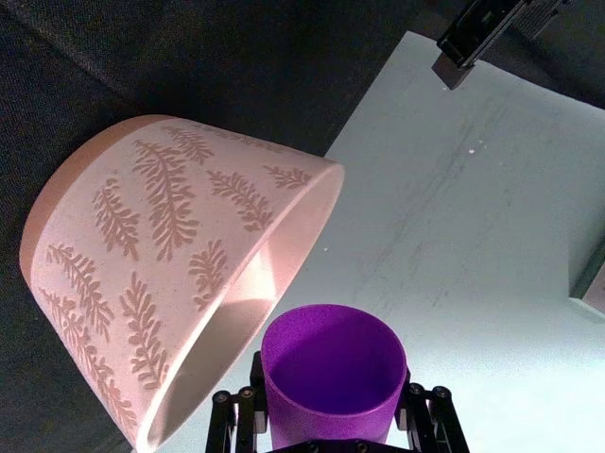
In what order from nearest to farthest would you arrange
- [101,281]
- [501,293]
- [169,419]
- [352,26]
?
[101,281], [169,419], [352,26], [501,293]

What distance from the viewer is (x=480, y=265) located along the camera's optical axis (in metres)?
0.721

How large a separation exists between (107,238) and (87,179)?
2.5cm

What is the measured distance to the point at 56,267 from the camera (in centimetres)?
11.9

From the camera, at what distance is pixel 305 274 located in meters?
0.755

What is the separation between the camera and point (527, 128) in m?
0.741

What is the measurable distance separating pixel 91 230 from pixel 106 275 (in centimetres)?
1.6

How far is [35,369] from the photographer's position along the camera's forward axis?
19.0 cm

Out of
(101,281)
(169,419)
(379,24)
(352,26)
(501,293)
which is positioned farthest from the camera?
(501,293)

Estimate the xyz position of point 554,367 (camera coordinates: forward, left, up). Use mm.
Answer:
(686, -470, -262)

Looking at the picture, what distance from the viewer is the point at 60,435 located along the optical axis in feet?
0.881

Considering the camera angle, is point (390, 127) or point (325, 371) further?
point (390, 127)

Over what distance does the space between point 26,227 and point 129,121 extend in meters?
0.052

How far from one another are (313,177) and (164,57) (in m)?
0.080

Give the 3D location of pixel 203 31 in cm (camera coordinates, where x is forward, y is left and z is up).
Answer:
(15.4, 4.1, 8.2)

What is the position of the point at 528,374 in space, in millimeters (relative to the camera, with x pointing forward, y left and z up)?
(689, -424, -276)

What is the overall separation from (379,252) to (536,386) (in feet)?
1.241

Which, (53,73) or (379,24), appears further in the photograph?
(379,24)

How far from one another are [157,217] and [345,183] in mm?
676

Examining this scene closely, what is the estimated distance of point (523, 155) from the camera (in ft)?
2.417

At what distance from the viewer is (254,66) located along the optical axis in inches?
8.11

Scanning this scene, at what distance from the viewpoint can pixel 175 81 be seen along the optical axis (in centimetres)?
15.6

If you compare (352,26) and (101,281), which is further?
(352,26)
